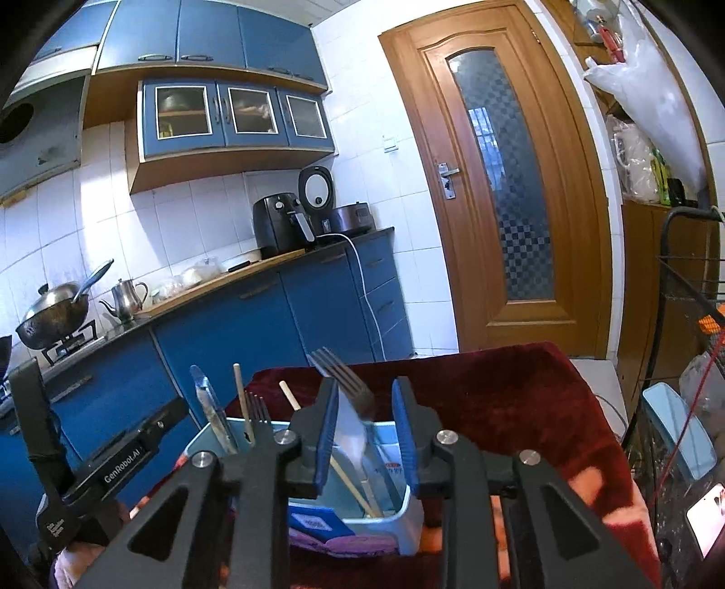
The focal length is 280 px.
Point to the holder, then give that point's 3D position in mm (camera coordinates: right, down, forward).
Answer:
[389, 519], at (17, 129, 140)

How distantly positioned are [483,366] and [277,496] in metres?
0.389

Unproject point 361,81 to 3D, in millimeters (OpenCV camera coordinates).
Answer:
(-8, -1305, 1146)

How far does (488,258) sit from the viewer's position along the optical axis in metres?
1.222

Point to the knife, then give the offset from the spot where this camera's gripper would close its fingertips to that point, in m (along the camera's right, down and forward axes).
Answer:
(210, 407), offset (-0.149, 0.054, 0.100)

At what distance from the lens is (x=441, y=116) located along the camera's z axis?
3.400 ft

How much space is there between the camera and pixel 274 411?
16.25 inches

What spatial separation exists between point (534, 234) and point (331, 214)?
0.992 meters

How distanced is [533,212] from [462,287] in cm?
52.6

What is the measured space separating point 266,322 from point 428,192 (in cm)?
99.5

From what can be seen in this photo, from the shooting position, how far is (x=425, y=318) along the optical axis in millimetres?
1573

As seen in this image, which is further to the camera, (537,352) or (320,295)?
(320,295)

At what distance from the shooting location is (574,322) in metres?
1.075

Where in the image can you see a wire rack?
[688,290]

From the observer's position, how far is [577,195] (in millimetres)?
864

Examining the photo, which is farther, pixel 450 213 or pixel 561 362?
pixel 450 213

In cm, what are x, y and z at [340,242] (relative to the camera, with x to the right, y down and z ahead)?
(-9.2, -30.0, 112.0)

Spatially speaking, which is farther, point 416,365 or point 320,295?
point 320,295

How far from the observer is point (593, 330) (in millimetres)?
1020

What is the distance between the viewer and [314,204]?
1.445 m

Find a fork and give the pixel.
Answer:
(344,376)

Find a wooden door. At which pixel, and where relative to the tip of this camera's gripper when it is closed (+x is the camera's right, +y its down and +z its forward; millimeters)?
(503, 181), offset (633, -641, 906)
